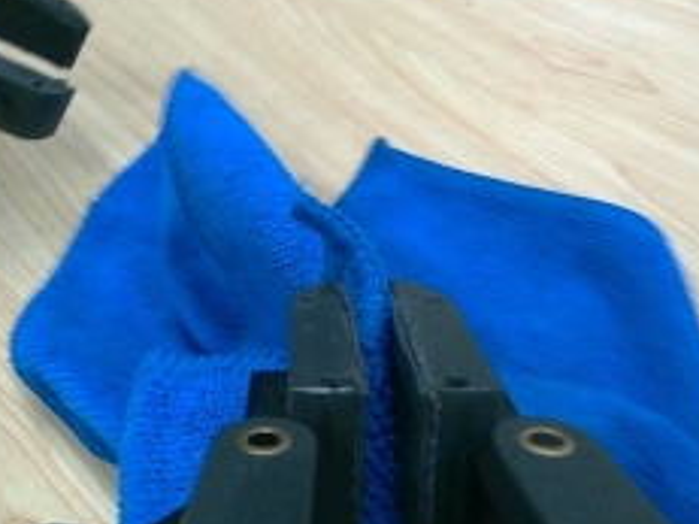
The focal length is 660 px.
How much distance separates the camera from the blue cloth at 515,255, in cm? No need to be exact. Approximately 21cm.
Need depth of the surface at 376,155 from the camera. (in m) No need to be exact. Approximately 0.25m.
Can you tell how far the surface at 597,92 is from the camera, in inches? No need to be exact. Approximately 11in.
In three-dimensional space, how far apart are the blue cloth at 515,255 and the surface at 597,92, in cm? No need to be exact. Approximately 11cm.
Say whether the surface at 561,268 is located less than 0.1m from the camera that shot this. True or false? False.
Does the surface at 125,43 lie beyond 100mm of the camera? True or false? True.
